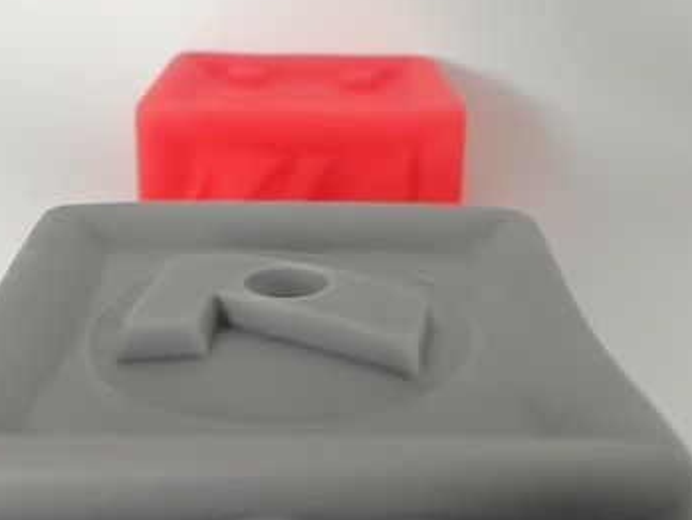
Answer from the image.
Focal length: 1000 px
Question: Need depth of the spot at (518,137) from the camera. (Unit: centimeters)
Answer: roughly 21.6 centimeters

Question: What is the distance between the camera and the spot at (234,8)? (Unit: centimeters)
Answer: roughly 20.5 centimeters

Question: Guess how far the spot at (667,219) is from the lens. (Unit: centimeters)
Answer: roughly 22.3 centimeters

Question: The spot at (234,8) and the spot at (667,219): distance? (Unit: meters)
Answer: roughly 0.104 meters

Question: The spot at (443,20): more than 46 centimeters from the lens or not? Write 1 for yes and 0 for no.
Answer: 0

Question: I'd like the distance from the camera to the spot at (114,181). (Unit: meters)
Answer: roughly 0.217 meters

